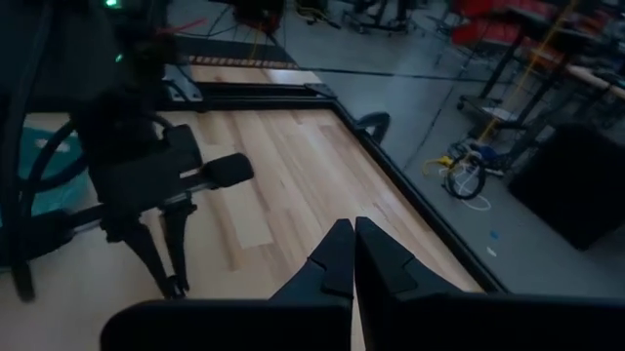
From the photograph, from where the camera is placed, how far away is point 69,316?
283 millimetres

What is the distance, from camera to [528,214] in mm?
2160

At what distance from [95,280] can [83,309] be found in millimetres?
30

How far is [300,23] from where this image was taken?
160.23 inches

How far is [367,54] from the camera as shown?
151.32 inches

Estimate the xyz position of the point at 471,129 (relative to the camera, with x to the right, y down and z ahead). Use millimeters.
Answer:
(1470, -451, 2996)

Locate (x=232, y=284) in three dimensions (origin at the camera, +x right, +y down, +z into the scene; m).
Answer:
(-0.090, 0.117, 0.347)

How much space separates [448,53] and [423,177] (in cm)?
319.7

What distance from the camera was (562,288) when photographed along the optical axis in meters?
1.706

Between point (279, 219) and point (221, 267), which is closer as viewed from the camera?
point (221, 267)

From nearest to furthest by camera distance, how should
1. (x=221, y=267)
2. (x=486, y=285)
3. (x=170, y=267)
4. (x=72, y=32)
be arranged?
(x=72, y=32) < (x=170, y=267) < (x=221, y=267) < (x=486, y=285)

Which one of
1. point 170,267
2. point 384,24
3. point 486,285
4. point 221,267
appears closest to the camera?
point 170,267

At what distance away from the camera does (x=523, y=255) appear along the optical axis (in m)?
1.821

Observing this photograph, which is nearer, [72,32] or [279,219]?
[72,32]

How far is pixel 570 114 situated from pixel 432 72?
192.8 centimetres

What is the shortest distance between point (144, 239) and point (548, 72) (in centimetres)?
333.5

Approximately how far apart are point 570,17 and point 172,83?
2987 millimetres

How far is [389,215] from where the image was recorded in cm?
49.9

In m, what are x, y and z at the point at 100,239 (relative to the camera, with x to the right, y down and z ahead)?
(-0.235, 0.068, 0.344)

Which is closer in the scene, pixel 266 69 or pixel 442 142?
pixel 266 69

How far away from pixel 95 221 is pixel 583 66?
2.915 meters

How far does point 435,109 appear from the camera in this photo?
3.119 meters

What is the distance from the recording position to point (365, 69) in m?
3.429
